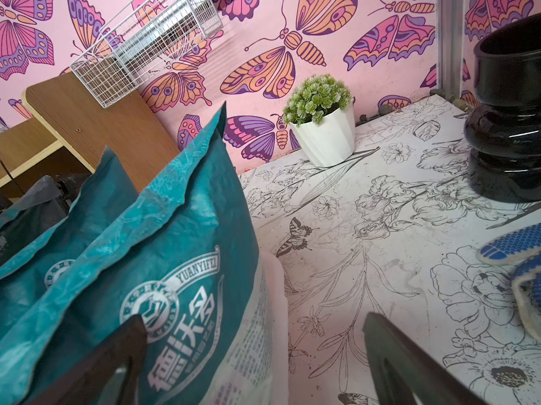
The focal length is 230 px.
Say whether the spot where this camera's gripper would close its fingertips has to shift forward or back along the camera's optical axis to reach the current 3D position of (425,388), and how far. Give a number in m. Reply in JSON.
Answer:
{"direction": "back", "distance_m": 0.030}

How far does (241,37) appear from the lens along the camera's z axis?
516 mm

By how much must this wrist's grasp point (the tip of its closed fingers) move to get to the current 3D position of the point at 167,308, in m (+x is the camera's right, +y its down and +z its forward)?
(-0.040, -0.005, 0.002)

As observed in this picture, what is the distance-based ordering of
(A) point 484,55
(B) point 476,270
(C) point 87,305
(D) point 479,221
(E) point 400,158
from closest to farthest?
(C) point 87,305, (A) point 484,55, (B) point 476,270, (D) point 479,221, (E) point 400,158

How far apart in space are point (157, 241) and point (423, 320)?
297 millimetres

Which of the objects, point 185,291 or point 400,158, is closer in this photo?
point 185,291

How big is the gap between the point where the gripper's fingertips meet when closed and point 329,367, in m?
0.23

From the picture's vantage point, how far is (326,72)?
56.3cm

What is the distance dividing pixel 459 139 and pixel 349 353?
0.40m

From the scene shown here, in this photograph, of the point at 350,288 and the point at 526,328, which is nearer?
the point at 526,328

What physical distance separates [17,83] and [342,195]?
2.925ft

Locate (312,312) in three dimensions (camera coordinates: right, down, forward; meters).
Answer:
(0.058, 0.144, 0.326)

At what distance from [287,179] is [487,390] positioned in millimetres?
445

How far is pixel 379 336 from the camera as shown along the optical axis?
8.8cm

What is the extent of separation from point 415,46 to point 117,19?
2.243ft

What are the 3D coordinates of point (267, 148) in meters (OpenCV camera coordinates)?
(-0.012, -0.154, 0.688)

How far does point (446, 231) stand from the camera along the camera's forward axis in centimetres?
32.8

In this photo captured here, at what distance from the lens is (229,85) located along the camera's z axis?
22.75 inches

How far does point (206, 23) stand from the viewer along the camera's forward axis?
0.49m

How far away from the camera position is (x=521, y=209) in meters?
0.31

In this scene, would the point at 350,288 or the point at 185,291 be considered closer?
the point at 185,291

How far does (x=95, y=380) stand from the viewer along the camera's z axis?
6.6 centimetres

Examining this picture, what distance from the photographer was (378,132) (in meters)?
0.55

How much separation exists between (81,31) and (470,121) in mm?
790

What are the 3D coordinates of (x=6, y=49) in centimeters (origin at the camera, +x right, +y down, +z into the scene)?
(-67.0, -36.2, 52.4)

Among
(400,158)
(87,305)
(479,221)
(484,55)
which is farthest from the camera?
(400,158)

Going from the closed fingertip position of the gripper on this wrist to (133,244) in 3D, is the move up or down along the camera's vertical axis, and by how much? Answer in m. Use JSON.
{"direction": "up", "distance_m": 0.031}
